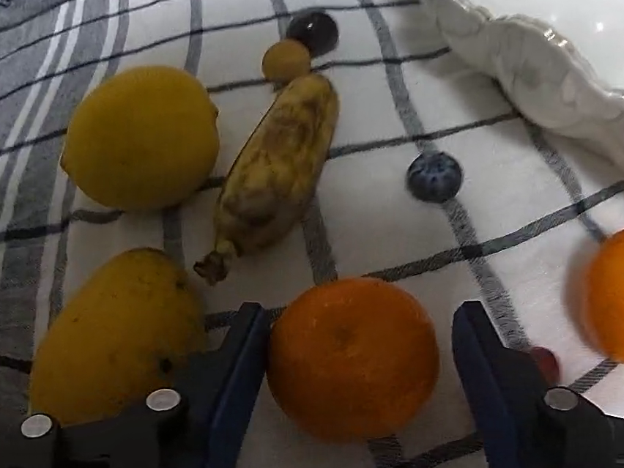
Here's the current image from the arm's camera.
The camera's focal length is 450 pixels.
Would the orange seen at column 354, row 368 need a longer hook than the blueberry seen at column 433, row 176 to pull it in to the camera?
No
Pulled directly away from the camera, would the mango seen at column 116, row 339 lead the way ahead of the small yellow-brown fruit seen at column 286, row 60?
No
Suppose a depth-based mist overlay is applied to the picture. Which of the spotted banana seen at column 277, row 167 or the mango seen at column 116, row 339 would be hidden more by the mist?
The spotted banana
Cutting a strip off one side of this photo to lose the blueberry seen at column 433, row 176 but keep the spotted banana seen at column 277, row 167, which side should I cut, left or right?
Right
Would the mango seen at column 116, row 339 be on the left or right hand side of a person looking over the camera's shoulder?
Left
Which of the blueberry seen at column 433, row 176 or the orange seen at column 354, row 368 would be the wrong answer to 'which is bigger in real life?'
The blueberry
